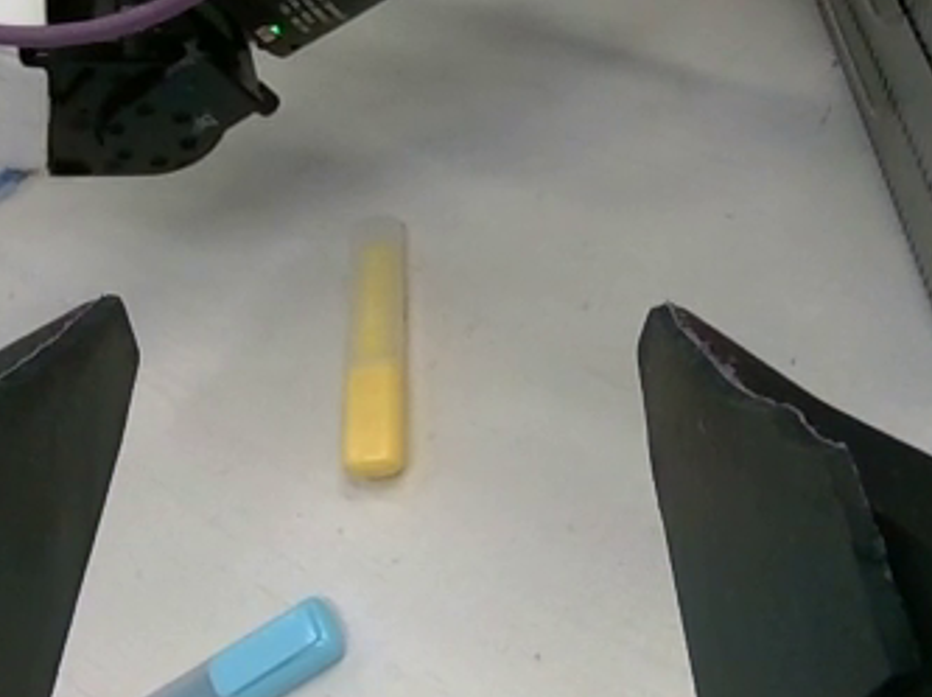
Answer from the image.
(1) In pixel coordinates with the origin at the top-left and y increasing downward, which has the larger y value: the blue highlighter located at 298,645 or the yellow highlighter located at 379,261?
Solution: the blue highlighter
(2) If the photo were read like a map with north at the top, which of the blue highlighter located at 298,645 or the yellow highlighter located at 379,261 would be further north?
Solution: the yellow highlighter
